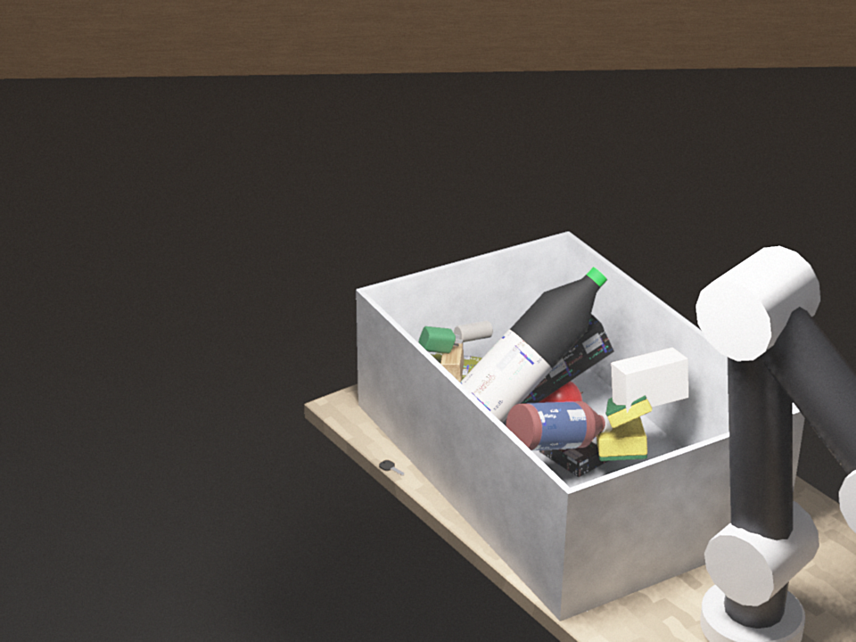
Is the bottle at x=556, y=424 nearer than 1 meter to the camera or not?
no
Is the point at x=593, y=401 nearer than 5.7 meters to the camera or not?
yes
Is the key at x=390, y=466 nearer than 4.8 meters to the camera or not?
yes
